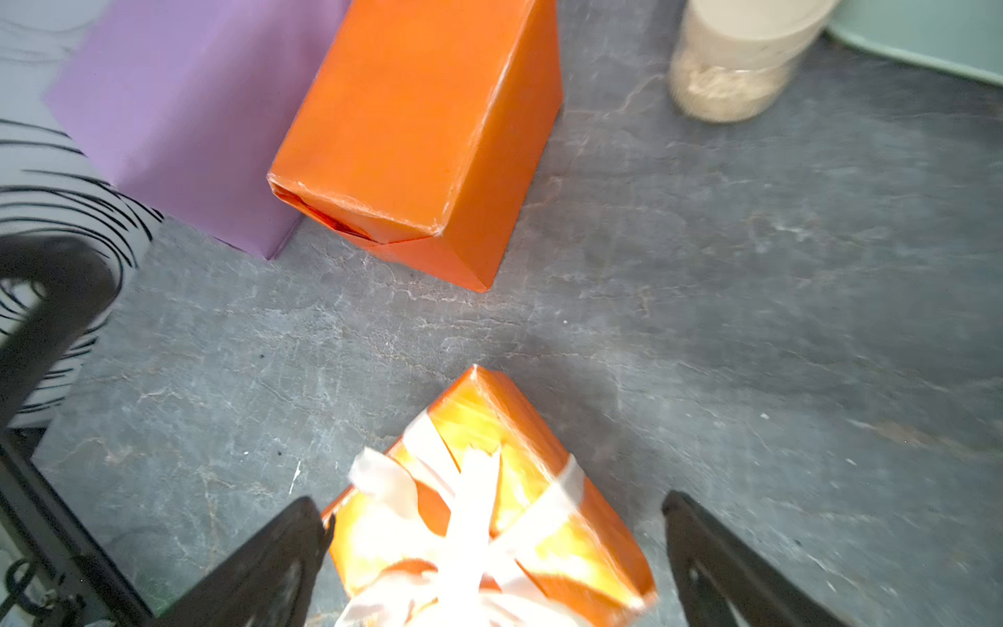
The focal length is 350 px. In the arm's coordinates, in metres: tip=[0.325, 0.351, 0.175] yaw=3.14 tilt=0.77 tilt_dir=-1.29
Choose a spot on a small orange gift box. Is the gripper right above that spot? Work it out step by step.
Small orange gift box: pixel (478, 534)
Spot straight below the gripper: (538, 469)
Gap right in the image: about -0.029 m
Gap up in the image: about -0.028 m
Image right, in the arm's axes = (cos(yaw), sin(yaw)) = (cos(3.14), sin(3.14)) = (-1.000, 0.002)
Image up, in the arm's axes = (-sin(yaw), cos(yaw)) = (-0.002, -1.000)
Move = gap right * image right + gap up * image up = -0.029 * (-1.000, 0.002) + (-0.028) * (-0.002, -1.000) = (0.029, 0.028) m
New position = tip + move = (0.325, 0.351) + (0.029, 0.028) = (0.354, 0.379) m
Distance to move = sqrt(0.029^2 + 0.028^2) = 0.040 m
Lined up (within 0.02 m)? 0.040 >= 0.02, so no
